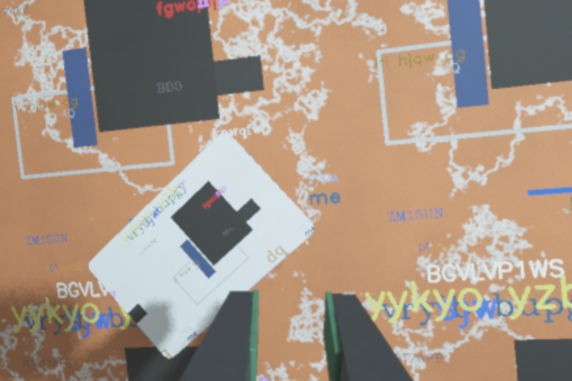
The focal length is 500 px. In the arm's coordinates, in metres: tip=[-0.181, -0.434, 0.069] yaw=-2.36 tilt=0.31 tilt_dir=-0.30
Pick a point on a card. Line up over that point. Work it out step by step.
Card: pixel (199, 244)
Going straight down, the gripper lands at: (312, 236)
Gap right in the image ≈ -0.047 m
Gap up in the image ≈ -0.006 m
Image right, in the arm's axes = (cos(yaw), sin(yaw)) = (cos(-2.36), sin(-2.36)) = (-0.710, -0.704)
Image up, in the arm's axes = (-sin(yaw), cos(yaw)) = (0.704, -0.710)
Move = gap right × image right + gap up × image up = -0.047 × (-0.710, -0.704) + (-0.006) × (0.704, -0.710) = (0.029, 0.037) m
New position = tip + move = (-0.181, -0.434) + (0.029, 0.037) = (-0.152, -0.397) m
Length of the move = √(0.029² + 0.037²) = 0.047 m
Lined up to begin with (within 0.02 m)? 0.047 ≥ 0.02, so no
